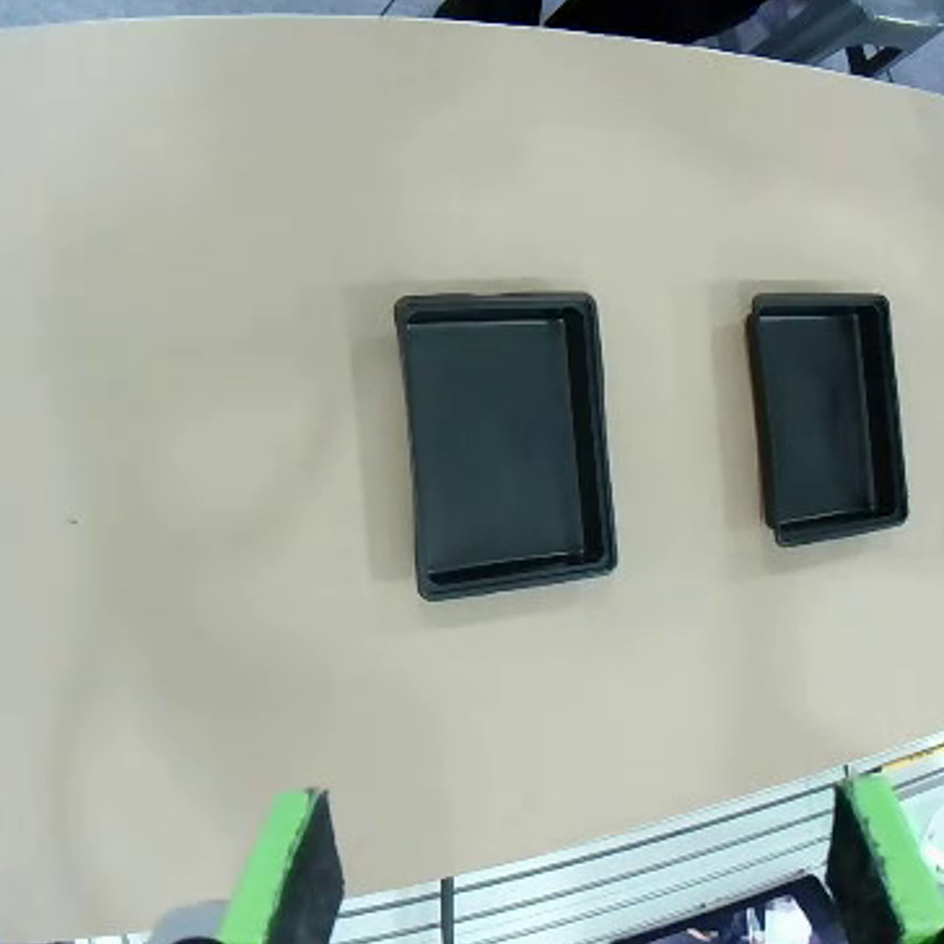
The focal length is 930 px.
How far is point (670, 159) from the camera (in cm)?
66.5
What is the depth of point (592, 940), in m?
0.833
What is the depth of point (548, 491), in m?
0.638
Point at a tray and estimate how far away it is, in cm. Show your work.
Location: (512, 488)
Endpoints: (494, 297), (518, 587)
Span in pixels = √((518 − 494)² + (587 − 297)²) = 291 px
Real span ≈ 18.8 cm
Distance = focal length × real span ÷ span in pixels = 930 × 18.8 ÷ 291 = 60.1 cm
